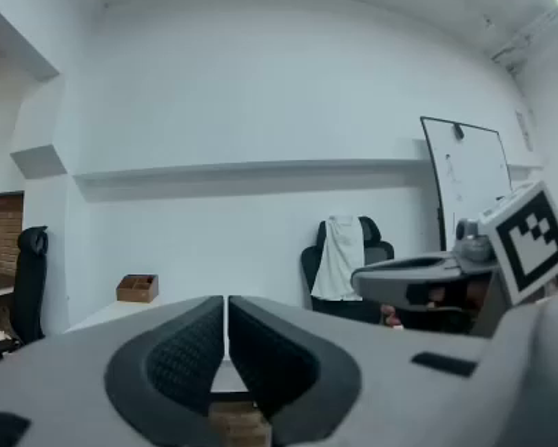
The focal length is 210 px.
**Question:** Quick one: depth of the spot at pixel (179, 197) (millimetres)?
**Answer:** Roughly 1106 millimetres from the viewpoint.

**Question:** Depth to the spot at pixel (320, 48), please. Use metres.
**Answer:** Approximately 1.145 metres.

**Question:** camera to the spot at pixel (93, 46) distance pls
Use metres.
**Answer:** Roughly 0.780 metres from the viewpoint.

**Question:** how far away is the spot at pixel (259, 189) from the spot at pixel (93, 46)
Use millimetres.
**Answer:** It comes to 1692 millimetres.

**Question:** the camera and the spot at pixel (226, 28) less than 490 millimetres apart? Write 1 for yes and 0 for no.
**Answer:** 0

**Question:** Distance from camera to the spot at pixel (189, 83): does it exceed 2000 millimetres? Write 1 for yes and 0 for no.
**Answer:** 0

